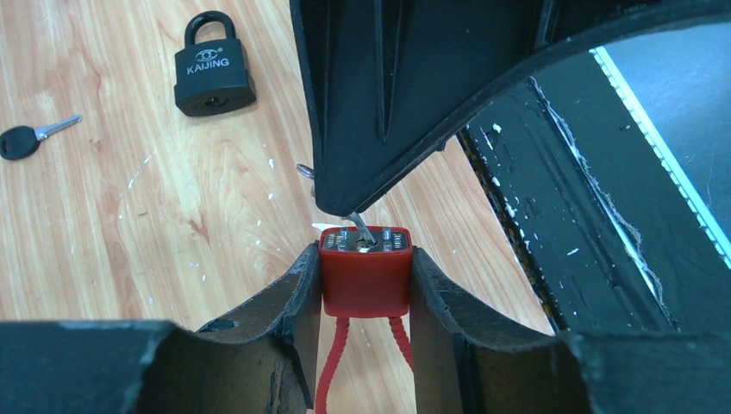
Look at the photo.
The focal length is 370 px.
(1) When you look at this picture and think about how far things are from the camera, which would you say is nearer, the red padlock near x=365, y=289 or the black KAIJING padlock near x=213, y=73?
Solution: The red padlock
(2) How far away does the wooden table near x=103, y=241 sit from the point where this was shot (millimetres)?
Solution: 273 mm
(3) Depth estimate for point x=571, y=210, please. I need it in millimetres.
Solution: 266 mm
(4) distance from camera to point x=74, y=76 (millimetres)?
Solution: 308 mm
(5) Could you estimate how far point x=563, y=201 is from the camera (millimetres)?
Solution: 267 mm
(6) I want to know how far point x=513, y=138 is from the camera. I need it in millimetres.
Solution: 280 mm
